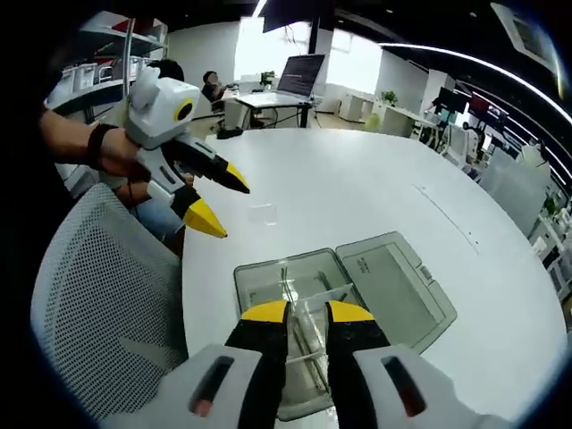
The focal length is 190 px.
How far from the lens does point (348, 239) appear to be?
0.978 feet

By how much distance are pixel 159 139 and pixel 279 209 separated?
230 millimetres

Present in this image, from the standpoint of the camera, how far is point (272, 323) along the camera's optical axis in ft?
0.268

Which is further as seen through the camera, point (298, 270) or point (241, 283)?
point (298, 270)

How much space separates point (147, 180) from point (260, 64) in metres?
4.566

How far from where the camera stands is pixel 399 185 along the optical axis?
461 mm

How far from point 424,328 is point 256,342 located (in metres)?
0.201

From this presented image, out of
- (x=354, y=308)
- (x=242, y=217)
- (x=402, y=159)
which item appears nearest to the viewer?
(x=354, y=308)

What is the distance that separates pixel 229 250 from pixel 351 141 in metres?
0.624

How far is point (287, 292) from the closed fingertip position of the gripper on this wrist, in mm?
101

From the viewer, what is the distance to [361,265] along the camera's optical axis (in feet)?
0.726

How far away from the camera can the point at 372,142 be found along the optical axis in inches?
28.49

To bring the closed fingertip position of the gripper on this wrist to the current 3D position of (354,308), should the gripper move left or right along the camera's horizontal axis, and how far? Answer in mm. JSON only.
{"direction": "right", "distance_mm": 19}

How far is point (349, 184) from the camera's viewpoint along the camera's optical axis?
16.80 inches

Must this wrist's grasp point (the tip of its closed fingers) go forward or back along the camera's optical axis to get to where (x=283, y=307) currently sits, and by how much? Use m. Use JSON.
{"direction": "back", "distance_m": 0.030}

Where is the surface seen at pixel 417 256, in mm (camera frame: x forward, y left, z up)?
(229, -166, -54)

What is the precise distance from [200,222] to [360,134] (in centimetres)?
83.4

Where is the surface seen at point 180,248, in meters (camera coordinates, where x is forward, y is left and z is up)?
(0.604, 0.455, -0.112)

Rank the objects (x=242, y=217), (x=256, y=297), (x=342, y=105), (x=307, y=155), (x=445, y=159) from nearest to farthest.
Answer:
(x=256, y=297), (x=242, y=217), (x=307, y=155), (x=445, y=159), (x=342, y=105)

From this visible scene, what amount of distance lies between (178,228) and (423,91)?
714.5 centimetres

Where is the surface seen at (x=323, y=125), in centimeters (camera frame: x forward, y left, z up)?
(349.9, -47.1, 188.2)

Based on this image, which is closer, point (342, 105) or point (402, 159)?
point (402, 159)

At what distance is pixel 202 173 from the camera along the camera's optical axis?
0.221 meters

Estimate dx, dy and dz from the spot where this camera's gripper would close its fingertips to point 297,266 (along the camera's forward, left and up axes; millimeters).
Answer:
(90, 15, -2)

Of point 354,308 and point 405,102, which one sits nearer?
point 354,308

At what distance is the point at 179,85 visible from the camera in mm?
122

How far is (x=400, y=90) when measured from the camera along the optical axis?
4180 millimetres
